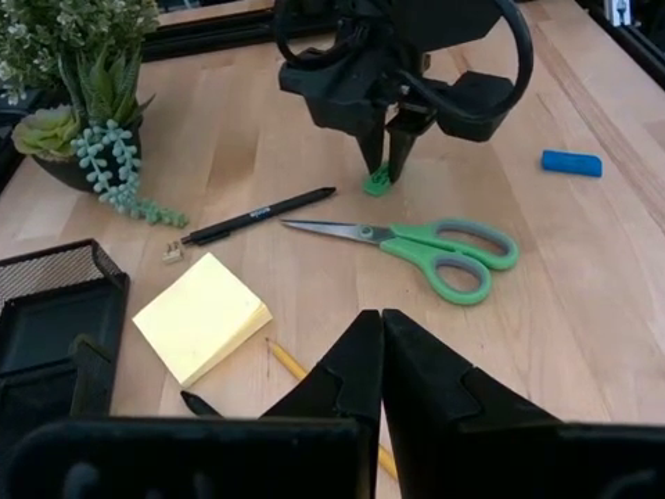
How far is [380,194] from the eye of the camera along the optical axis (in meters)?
0.41

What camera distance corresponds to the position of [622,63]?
491mm

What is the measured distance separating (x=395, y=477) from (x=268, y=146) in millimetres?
346

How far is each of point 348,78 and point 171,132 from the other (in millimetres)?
301

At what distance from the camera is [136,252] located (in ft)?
1.32

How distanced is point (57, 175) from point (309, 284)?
28.1 cm

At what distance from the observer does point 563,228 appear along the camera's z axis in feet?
1.16

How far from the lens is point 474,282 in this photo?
32.9 centimetres

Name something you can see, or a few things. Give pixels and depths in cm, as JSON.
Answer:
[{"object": "black pen", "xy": [259, 216], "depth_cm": 40.2}, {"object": "green-handled scissors", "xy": [424, 248], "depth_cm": 34.6}]

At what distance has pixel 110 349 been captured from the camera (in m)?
0.33

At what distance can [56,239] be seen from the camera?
0.43 metres

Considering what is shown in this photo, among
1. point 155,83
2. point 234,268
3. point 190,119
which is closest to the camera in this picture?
point 234,268

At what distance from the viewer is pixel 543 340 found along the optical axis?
0.962ft

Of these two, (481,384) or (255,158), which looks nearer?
(481,384)

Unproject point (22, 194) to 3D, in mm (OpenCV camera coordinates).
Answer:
(-335, -59, 486)

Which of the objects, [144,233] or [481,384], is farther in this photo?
[144,233]

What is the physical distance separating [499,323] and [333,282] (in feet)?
0.41

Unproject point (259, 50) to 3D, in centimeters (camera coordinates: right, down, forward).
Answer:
(-10.2, -27.9, 63.2)
